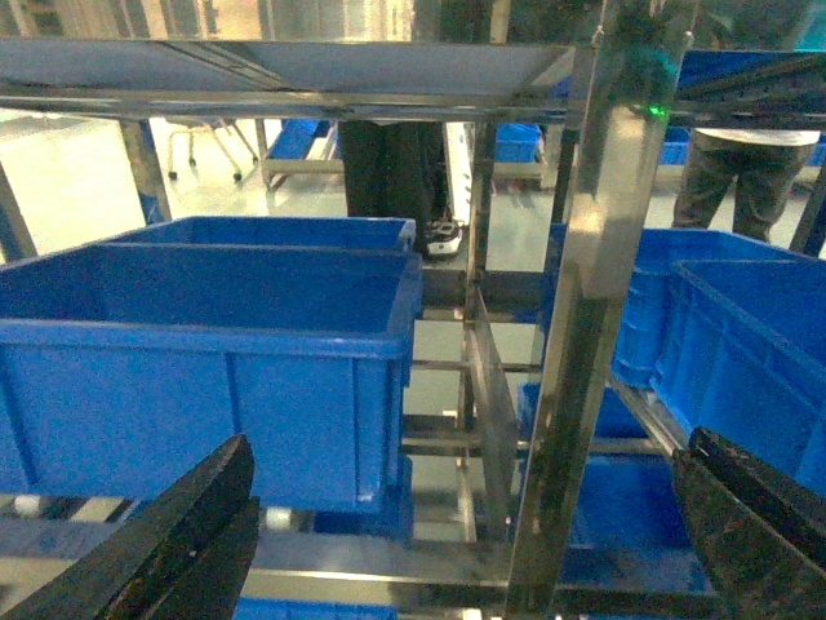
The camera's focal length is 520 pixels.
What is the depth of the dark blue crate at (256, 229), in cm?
94.4
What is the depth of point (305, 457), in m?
0.44
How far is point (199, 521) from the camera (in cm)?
8.0
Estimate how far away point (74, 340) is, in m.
0.39
